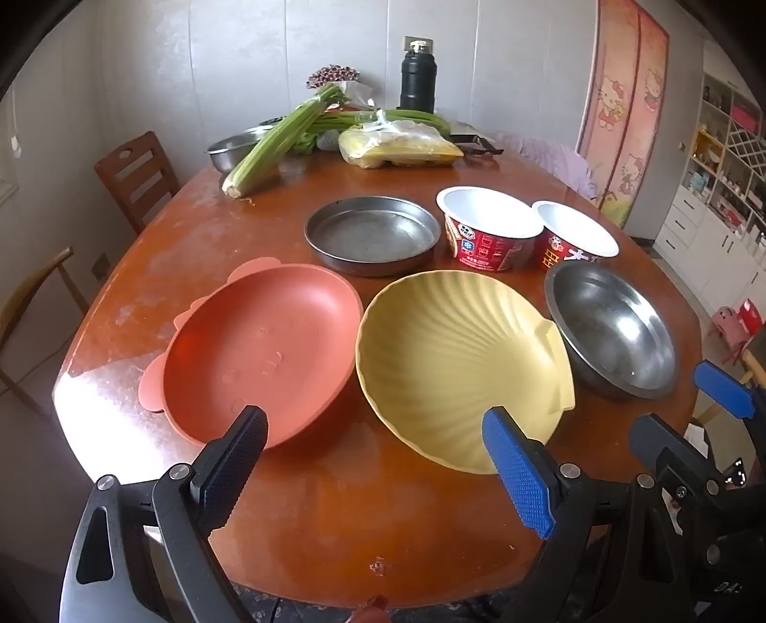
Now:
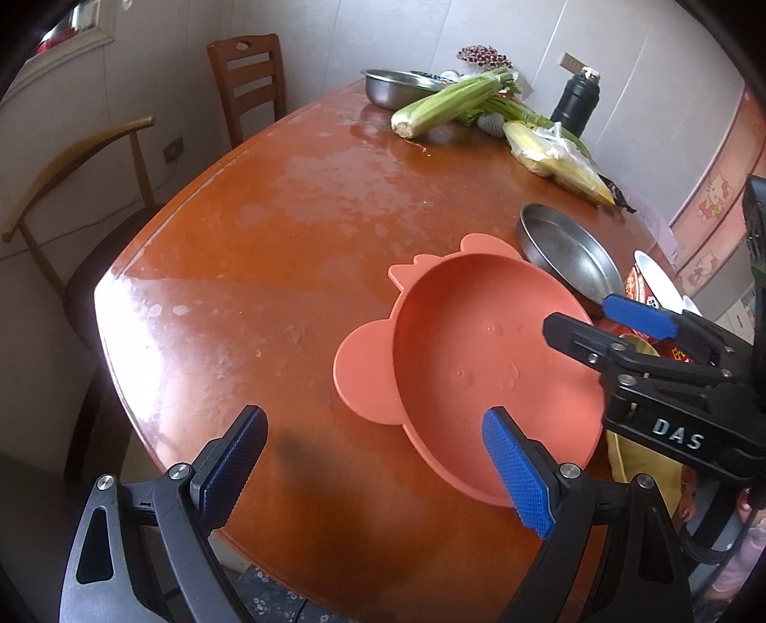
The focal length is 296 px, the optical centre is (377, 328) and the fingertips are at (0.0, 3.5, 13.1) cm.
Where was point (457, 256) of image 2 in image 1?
[222, 288]
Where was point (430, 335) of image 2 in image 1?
[211, 353]
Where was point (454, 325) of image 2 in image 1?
[231, 339]
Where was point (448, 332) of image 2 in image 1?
[226, 346]
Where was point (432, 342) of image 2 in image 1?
[212, 358]
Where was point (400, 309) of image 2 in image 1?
[171, 346]
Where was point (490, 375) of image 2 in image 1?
[257, 366]
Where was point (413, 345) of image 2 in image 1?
[196, 366]
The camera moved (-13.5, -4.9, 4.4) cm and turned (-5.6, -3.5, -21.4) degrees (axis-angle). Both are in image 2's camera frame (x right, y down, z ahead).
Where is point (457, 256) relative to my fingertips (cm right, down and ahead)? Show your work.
Same point in image 1: (222, 288)
Lens distortion: too large to triangulate
Depth: about 16.7 cm
Right of the camera: about 4.7 cm
Down from the camera: about -4.3 cm
From the fingertips = (right, down, depth) - fingertips = (4.7, -4.3, 16.7) - (0.0, 3.5, 13.1) = (4.7, -7.8, 3.6) cm
Between the fingers? no
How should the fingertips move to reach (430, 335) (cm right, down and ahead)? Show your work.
Same point in image 1: (211, 353)
Lens distortion: too large to triangulate
Depth: about 15.4 cm
Right of the camera = (x - centre x) * depth / focal length = (430 - 377) * 15.4 / 296 = 2.8 cm
Down from the camera = (y - centre y) * depth / focal length = (335 - 328) * 15.4 / 296 = 0.4 cm
From the fingertips = (right, down, depth) - fingertips = (2.8, 0.4, 15.4) - (0.0, 3.5, 13.1) = (2.8, -3.1, 2.3) cm
Between the fingers? no
